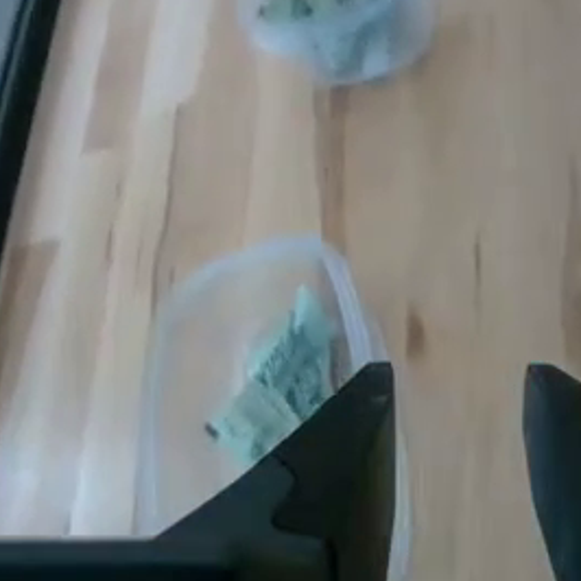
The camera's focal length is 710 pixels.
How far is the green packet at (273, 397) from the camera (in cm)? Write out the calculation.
Actual span ≈ 6.7 cm
Opposite edges: (231, 453), (330, 322)
Span in the image = sqrt((330 - 231)^2 + (453 - 322)^2) = 164 px
Distance from the camera = focal length * actual span / span in the image = 710 * 6.7 / 164 = 29.0 cm
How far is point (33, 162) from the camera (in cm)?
44.3
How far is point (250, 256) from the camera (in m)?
0.342
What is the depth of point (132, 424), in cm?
33.9
